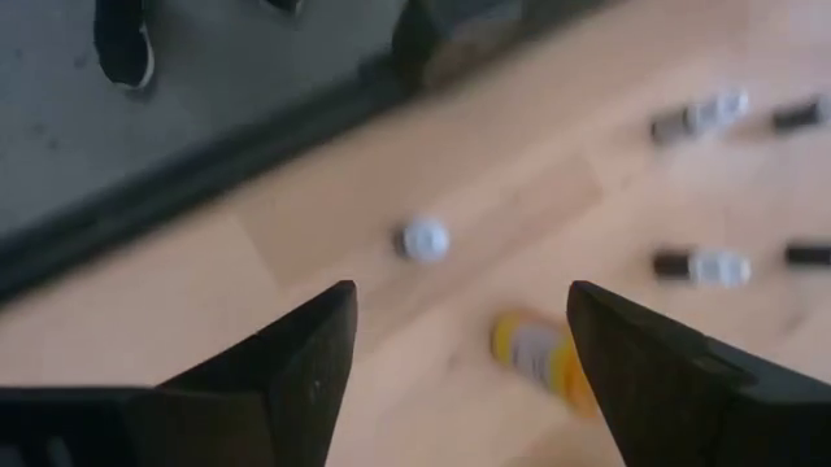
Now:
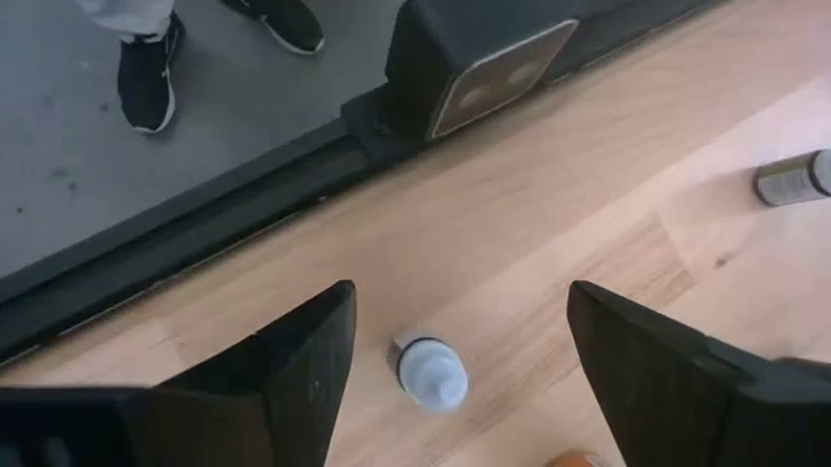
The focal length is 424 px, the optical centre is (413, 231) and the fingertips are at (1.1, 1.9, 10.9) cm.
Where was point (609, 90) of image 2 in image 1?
[551, 56]
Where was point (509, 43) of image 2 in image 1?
[477, 23]
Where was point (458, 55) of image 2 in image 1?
[444, 25]
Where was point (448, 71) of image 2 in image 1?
[438, 41]
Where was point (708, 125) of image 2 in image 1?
[622, 83]
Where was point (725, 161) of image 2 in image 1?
[633, 110]
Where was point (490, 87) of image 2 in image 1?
[465, 51]
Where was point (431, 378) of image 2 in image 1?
[427, 234]
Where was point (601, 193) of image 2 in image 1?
[544, 131]
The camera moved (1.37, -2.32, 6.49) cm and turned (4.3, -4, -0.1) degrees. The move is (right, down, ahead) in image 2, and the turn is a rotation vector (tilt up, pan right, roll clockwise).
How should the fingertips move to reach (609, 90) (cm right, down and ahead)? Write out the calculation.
In image 1: (551, 56)
Lens distortion: small
Corrected for the turn = (551, 56) rotated by (-4.3, 4, 0.1) degrees = (580, 89)
Disparity in x = 580 - 609 = -29 px
Pixels from centre = 580 - 413 = 167 px
Depth = (focal length * move right - pixels from centre * move ahead) / disparity = (424 * 1.37 - 167 * 6.49) / (-29) = (580.88 - 1083.83) / (-29) = -502.95 / (-29) = 17.3 cm
Right of the camera = (x - centre x) * depth / focal length = (609 - 413) * 17.3 / 424 = 8.0 cm
Down from the camera = (y - centre y) * depth / focal length = (90 - 231) * 17.3 / 424 = -5.8 cm
From the fingertips = (right, down, depth) - fingertips = (8.0, -5.8, 17.3) - (1.1, 1.9, 10.9) = (6.9, -7.7, 6.4) cm
Would the fingertips close on that exact spot? no
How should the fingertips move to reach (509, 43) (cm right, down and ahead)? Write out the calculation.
In image 1: (477, 23)
Lens distortion: small, but the point shifts too little to triangulate reliably
Depth ≈ 10.8 cm
Right of the camera = (x - centre x) * depth / focal length = (509 - 413) * 10.8 / 424 = 2.4 cm
Down from the camera = (y - centre y) * depth / focal length = (43 - 231) * 10.8 / 424 = -4.8 cm
From the fingertips = (right, down, depth) - fingertips = (2.4, -4.8, 10.8) - (1.1, 1.9, 10.9) = (1.3, -6.7, -0.1) cm
Would the fingertips close on that exact spot? no
